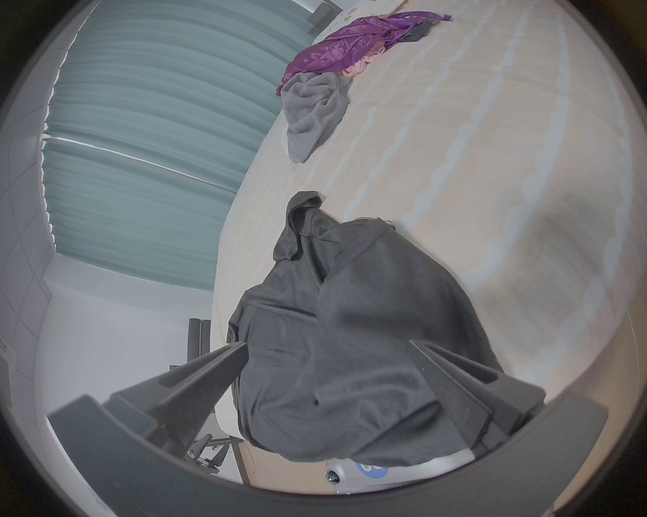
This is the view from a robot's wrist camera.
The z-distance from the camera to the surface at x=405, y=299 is 11.6 centimetres.
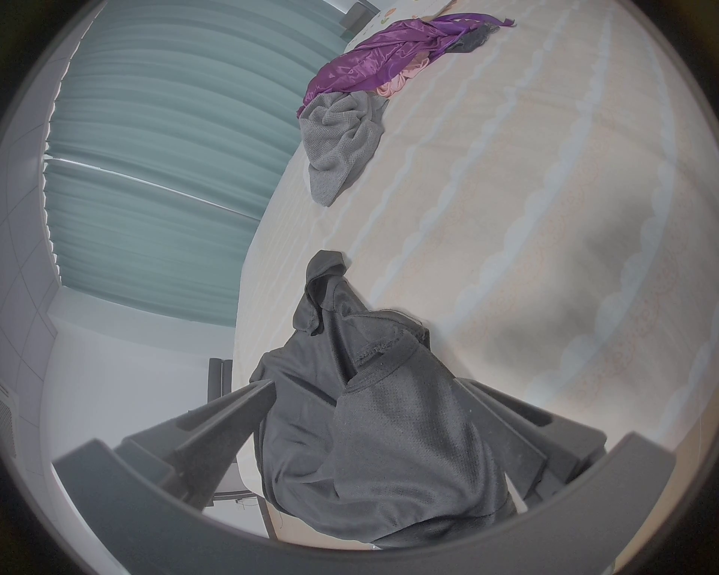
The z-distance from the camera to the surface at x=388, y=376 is 12.0 centimetres.
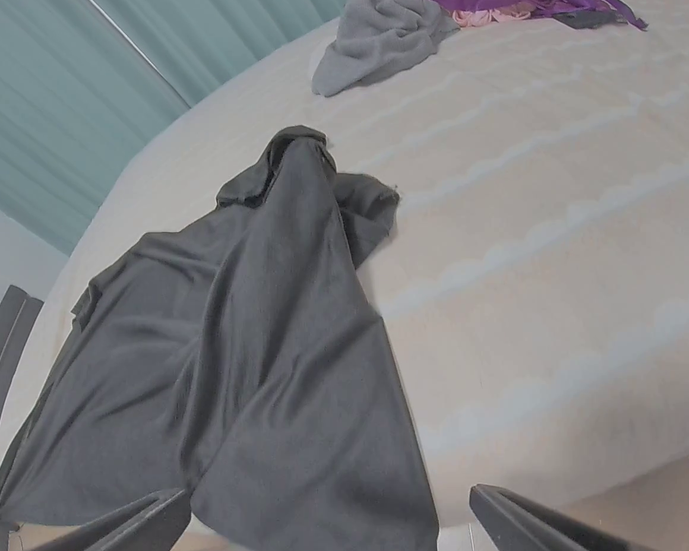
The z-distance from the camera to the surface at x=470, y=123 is 25.7 centimetres.
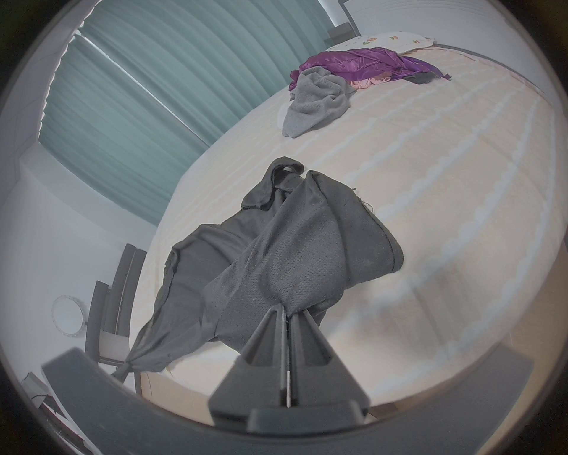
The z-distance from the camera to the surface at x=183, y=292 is 28.9 centimetres.
